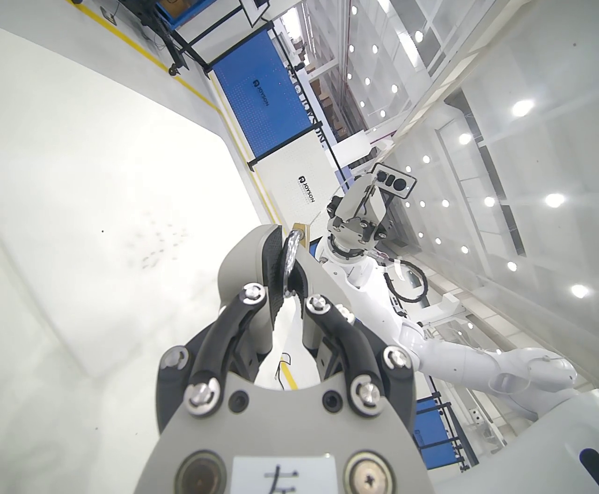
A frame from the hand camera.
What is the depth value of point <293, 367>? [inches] ~80.9 in
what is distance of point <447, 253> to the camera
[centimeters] ~644.1 cm
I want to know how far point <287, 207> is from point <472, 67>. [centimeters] ~435.3 cm
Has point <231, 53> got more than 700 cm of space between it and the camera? Nope
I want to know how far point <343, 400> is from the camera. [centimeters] ~6.1 cm
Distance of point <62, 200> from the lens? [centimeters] ~19.8 cm
